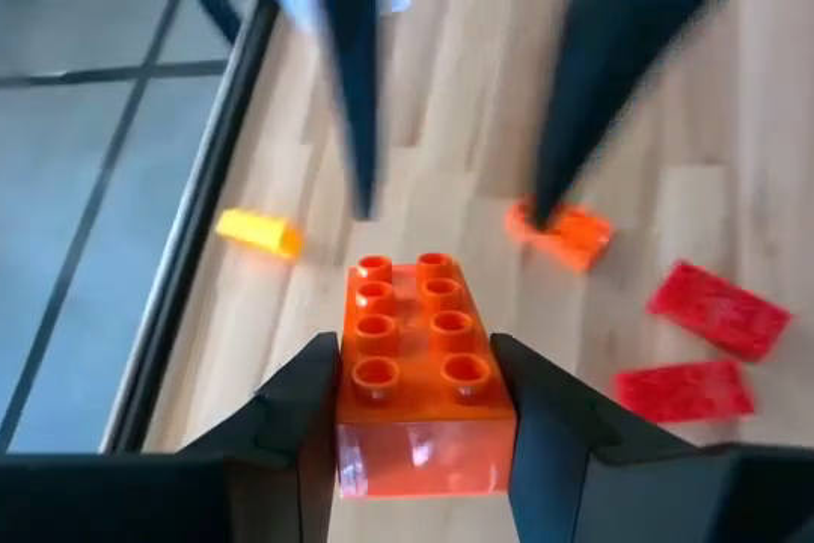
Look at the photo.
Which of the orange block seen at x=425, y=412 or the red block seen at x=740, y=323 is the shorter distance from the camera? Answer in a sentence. Between the orange block seen at x=425, y=412 and the red block seen at x=740, y=323, the lens is nearest to the orange block.
